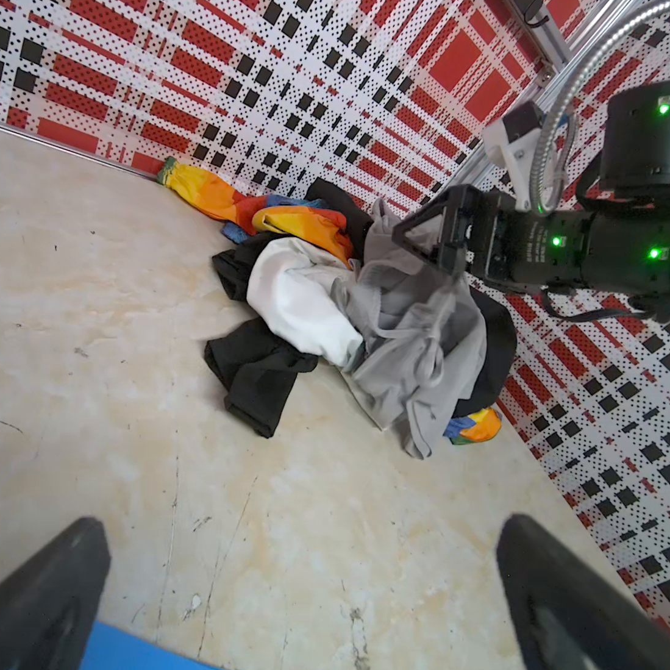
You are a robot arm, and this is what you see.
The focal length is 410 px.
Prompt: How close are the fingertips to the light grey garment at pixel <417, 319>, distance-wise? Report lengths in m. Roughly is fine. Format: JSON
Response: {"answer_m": 0.36}

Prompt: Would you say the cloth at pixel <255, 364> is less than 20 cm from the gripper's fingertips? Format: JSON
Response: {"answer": false}

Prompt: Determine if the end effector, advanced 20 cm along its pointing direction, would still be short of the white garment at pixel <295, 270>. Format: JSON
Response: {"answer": true}

